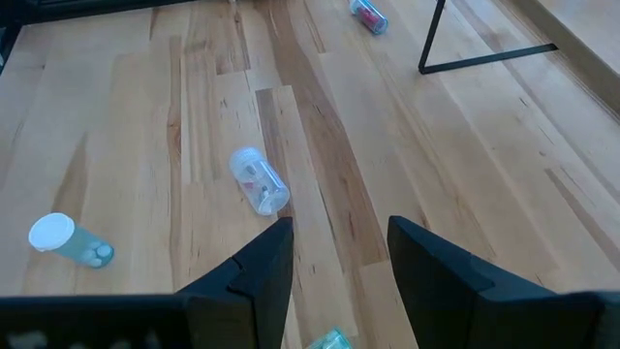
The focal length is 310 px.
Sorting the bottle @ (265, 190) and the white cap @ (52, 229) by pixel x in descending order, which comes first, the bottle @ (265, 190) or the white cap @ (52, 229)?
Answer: the bottle
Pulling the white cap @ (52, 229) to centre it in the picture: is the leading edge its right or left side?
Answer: right
